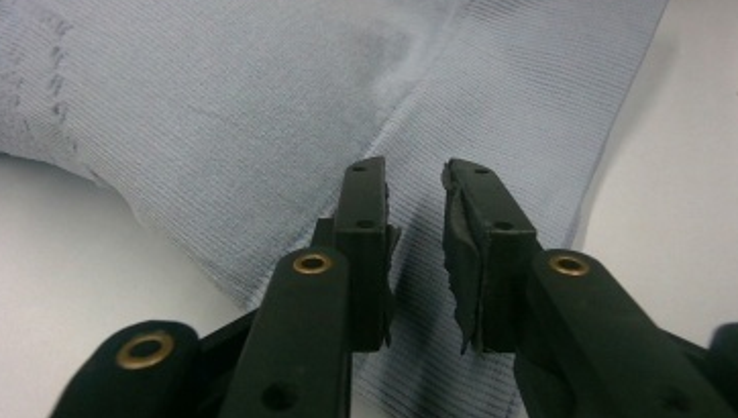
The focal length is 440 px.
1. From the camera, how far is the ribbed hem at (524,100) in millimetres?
130
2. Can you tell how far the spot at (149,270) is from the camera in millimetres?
129
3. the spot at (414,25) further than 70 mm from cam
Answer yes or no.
yes
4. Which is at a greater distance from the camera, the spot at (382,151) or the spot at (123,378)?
spot at (382,151)
